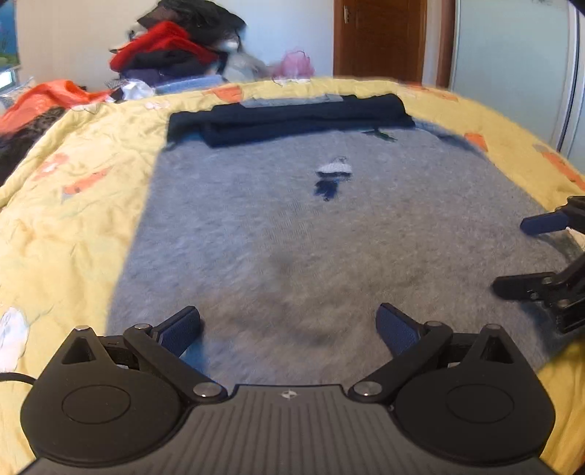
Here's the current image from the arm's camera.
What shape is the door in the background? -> Rectangular, partly out of view
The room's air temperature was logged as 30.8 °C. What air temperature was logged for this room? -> The logged air temperature was 30.8 °C.
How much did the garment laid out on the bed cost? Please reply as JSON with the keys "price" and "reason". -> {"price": null, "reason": "The photo doesn't show what the garment cost, so I can't tell."}
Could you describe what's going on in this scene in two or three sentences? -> A grey garment with a dark band at its far end is spread out on a bed with a yellow patterned sheet. Black gripper parts reach in from the bottom and the right edge. Behind the bed there is a pile of clothes and a brown door.
Depth to the grey fuzzy knitted sweater located at <293, 227>, please. Roughly is fine. Tell me briefly. -> Looks like 20 centimetres.
